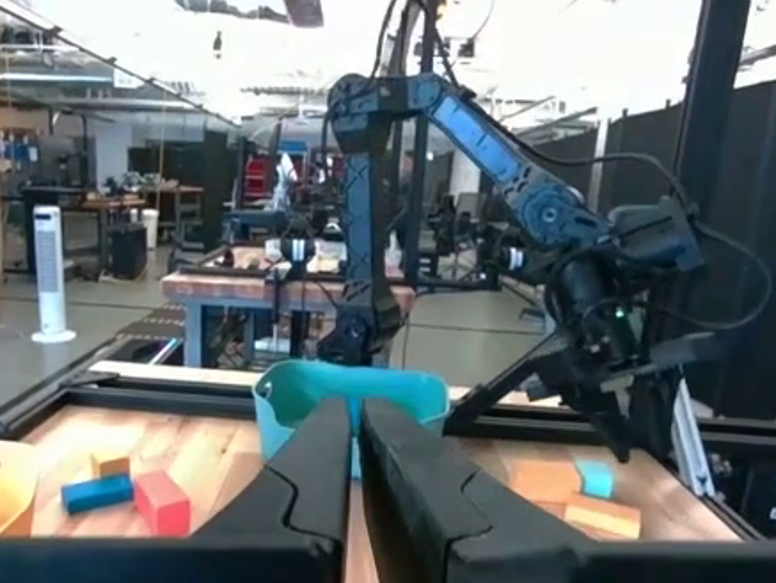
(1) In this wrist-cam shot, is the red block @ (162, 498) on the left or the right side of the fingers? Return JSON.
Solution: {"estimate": "left"}
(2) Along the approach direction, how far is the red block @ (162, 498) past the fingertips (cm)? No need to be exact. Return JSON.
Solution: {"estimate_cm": 31}
